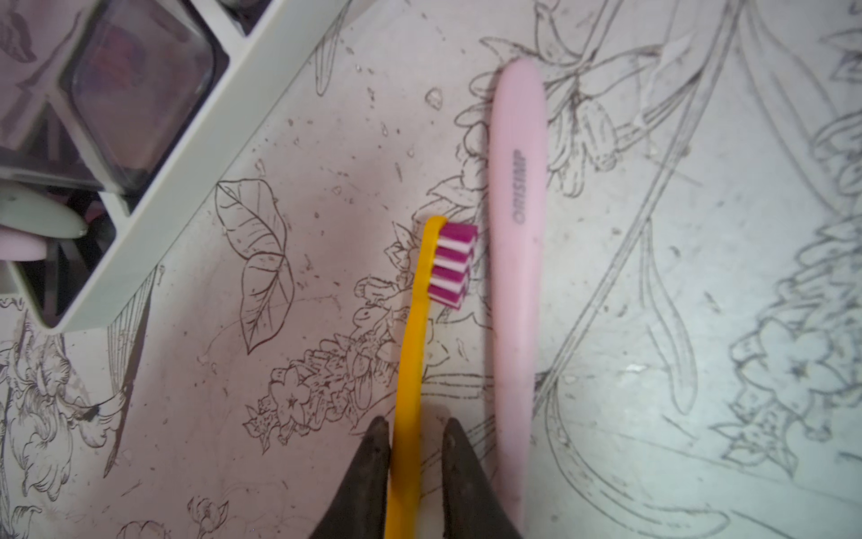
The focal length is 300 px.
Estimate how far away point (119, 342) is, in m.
0.145
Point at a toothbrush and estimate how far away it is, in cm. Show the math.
Location: (519, 115)
Edge pixels: (491, 292), (539, 294)
Apparent size = sqrt((539 - 491)^2 + (294 - 292)^2) = 48 px
Physical size ≈ 1.3 cm
Distance = focal length * physical size / apparent size = 300 * 1.3 / 48 = 8.1 cm
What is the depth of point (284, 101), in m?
0.112
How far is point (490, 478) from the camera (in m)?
0.094
